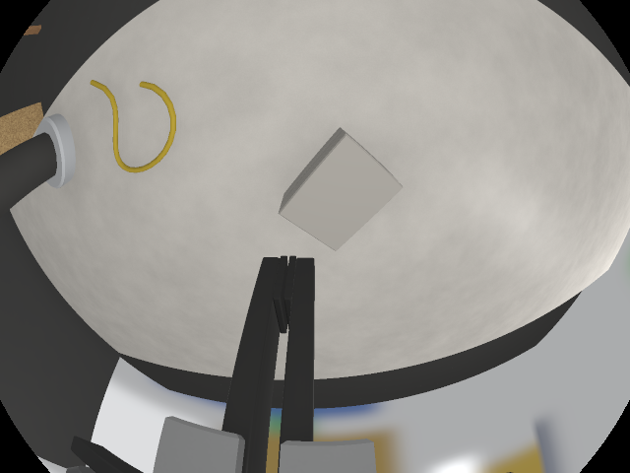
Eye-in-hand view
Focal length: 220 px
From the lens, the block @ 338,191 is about 13 cm away.
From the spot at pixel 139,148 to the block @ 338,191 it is 17 cm.
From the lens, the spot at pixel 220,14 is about 8 cm away.
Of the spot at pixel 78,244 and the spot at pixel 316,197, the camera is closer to the spot at pixel 316,197.
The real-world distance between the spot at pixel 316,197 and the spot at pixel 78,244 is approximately 37 cm.
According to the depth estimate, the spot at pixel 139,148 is 14 cm from the camera.
